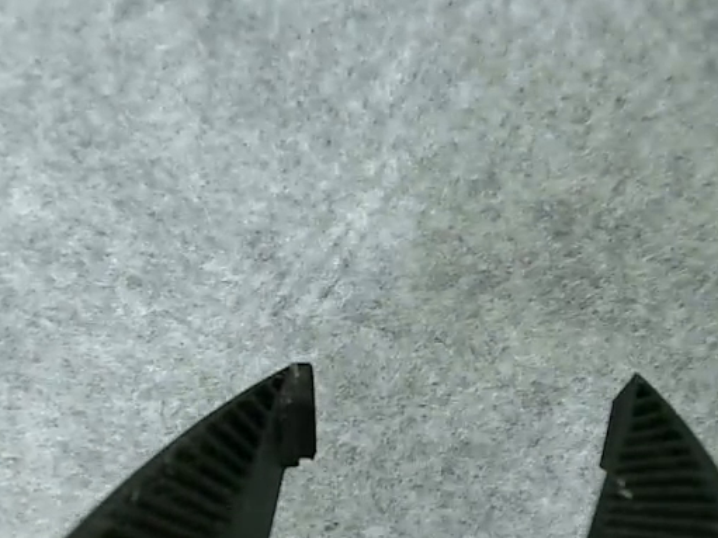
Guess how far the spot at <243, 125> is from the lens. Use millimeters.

approx. 147 mm

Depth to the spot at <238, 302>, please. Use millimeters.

approx. 165 mm

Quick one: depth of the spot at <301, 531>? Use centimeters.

approx. 19.4 cm

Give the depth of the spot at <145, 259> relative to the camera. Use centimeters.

approx. 15.9 cm

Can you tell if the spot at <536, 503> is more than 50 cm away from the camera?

nope

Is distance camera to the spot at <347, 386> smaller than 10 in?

yep

